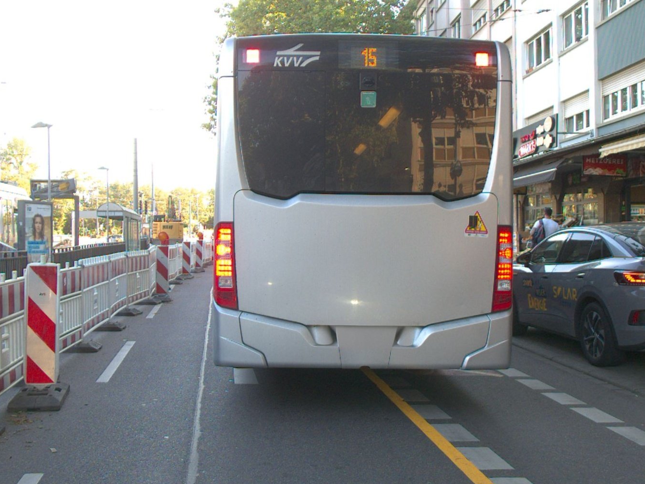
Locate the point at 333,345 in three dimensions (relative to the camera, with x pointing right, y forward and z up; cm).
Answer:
(9, 630, -80)

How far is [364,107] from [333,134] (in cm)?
35

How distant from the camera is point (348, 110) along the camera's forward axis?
248 inches

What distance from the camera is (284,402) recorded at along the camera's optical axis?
617 centimetres

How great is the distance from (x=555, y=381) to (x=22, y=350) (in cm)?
541

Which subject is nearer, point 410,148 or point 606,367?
point 410,148

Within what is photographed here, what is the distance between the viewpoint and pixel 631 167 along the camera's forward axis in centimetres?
2167

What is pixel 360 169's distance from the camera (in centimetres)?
631

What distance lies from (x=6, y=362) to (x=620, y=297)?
6417mm

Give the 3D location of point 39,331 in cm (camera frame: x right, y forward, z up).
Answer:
(-252, 683, -76)

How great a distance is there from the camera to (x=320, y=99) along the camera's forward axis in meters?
6.29

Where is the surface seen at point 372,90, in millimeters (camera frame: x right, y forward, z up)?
(402, 6284, 1166)

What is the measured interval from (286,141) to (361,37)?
1.02 meters

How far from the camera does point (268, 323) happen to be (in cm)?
625

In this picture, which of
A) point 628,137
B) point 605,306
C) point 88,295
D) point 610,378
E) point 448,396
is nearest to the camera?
point 448,396

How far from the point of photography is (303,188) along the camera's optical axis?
631 centimetres

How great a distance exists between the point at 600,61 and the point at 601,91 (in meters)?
0.85

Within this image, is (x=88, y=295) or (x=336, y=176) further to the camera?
(x=88, y=295)

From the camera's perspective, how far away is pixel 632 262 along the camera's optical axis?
28.7ft

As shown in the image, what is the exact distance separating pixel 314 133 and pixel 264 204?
26.9 inches

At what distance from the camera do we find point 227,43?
20.7 feet

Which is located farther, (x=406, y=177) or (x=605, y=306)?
(x=605, y=306)

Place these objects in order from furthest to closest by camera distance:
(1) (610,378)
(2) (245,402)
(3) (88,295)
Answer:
(3) (88,295), (1) (610,378), (2) (245,402)
